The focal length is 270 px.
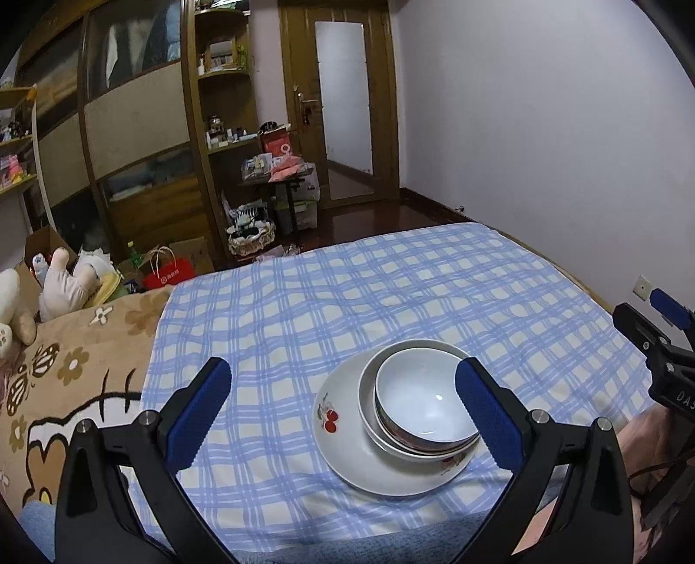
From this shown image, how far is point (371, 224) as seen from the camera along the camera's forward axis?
193.1 cm

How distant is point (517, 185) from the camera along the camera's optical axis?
119.1cm

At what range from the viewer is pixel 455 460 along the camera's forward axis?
212 millimetres

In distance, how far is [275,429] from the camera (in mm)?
280

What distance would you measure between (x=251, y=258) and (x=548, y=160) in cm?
164.4

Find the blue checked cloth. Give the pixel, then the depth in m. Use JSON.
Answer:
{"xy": [304, 313], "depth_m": 0.438}

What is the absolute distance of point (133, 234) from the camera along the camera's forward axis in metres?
1.235

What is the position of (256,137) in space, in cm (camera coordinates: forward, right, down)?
(133.3, -50.7, -84.6)

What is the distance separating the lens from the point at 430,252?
57.6cm

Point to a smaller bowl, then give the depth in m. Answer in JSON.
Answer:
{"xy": [421, 399], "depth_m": 0.245}

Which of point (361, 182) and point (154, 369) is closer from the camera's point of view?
point (154, 369)

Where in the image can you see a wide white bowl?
(369, 386)

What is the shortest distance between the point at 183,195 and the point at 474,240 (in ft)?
4.735

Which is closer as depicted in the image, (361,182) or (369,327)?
(369,327)

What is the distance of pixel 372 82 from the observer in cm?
173.4

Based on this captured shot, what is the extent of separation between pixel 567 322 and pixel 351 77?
222.1 centimetres

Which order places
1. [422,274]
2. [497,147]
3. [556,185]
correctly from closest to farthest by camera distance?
[422,274]
[556,185]
[497,147]

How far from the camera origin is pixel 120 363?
36.2cm

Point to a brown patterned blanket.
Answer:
[65,373]

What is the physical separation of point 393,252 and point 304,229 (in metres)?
1.379

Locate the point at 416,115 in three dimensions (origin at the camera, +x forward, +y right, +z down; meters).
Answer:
(1.803, 0.590, -1.358)
